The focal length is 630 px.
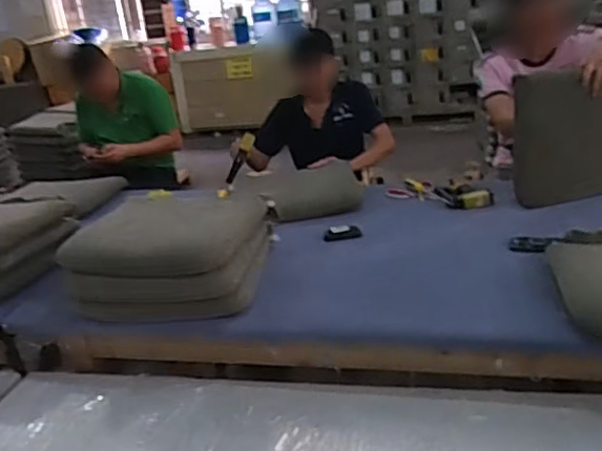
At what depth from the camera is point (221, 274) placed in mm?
1460

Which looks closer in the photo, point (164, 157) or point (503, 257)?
point (503, 257)

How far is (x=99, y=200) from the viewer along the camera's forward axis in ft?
7.499

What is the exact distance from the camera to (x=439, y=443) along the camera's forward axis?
120.7 centimetres

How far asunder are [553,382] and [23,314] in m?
1.300

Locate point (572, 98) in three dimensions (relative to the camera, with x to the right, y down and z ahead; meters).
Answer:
(0.774, -0.365, 1.825)

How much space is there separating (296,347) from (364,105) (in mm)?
1288

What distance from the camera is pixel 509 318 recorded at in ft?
4.613

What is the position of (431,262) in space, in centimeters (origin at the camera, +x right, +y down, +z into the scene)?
(34.5, 9.9, 167.8)

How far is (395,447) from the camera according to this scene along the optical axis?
1215 mm

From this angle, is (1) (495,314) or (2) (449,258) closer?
(1) (495,314)

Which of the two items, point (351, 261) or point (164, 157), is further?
point (164, 157)

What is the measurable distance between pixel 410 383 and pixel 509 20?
1410 mm

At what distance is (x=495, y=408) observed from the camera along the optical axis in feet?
4.178

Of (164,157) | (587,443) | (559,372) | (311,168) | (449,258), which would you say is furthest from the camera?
(164,157)

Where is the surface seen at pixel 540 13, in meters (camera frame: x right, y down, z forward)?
(0.802, -0.713, 2.135)

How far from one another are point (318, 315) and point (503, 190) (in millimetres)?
804

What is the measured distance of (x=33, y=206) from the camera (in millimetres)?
1766

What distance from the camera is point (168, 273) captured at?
1.491 metres

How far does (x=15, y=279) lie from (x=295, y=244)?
0.813m

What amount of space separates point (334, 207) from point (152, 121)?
1161mm

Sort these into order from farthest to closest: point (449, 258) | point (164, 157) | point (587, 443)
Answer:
point (164, 157) > point (449, 258) > point (587, 443)

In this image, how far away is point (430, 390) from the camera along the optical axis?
134.0 centimetres
